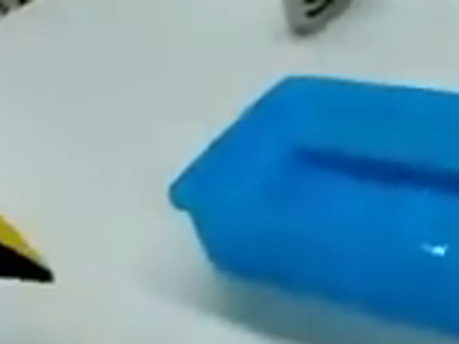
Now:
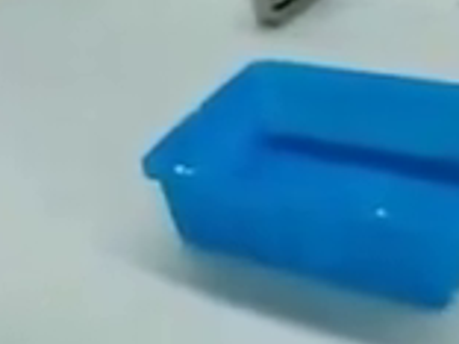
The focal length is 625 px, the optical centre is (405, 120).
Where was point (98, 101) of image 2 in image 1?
[128, 118]
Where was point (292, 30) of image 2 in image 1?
[327, 37]
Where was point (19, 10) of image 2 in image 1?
[48, 22]
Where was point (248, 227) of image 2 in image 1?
[280, 257]
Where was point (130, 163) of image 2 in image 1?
[158, 191]
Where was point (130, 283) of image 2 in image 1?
[161, 314]
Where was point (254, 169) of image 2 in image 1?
[287, 189]
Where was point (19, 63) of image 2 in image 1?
[47, 78]
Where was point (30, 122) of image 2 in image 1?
[59, 141]
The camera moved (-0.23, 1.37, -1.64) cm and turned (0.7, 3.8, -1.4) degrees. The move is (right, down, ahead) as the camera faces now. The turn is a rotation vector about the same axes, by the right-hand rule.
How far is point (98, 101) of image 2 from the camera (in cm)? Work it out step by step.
In image 1: (128, 118)
Lens distortion: too large to triangulate
Depth by eye ≈ 46.0 cm
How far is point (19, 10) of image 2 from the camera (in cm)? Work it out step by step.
In image 1: (48, 22)
Lens distortion: too large to triangulate
Depth by eye ≈ 67.8 cm
